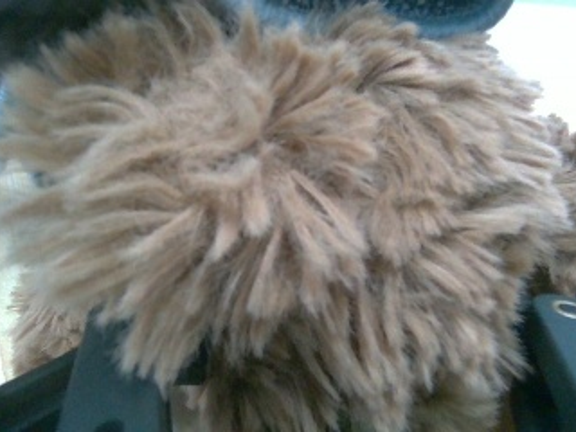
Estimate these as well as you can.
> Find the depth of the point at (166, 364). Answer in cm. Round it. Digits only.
6
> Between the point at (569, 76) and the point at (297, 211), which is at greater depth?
point at (569, 76)
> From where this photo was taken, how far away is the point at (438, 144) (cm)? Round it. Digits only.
7
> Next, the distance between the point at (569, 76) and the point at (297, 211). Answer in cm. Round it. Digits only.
30
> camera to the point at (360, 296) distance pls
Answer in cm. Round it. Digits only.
7
